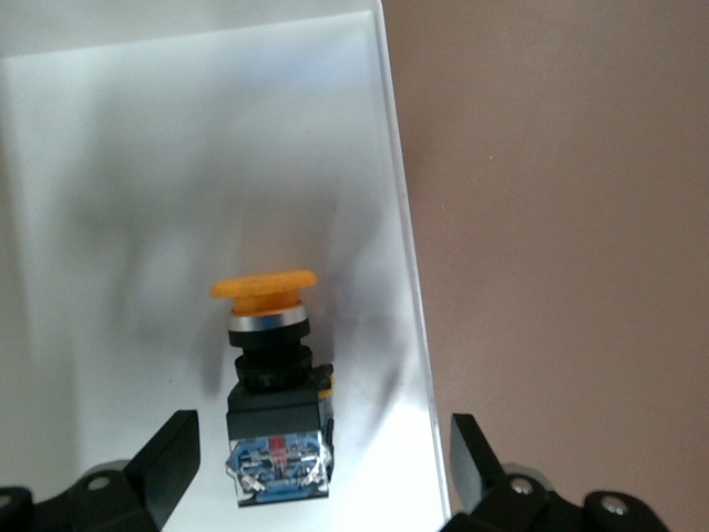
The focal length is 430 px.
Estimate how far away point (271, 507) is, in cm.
19.3
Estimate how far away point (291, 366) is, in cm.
16.1
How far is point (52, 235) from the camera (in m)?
0.195
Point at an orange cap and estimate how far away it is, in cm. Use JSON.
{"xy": [271, 293], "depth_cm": 16.2}
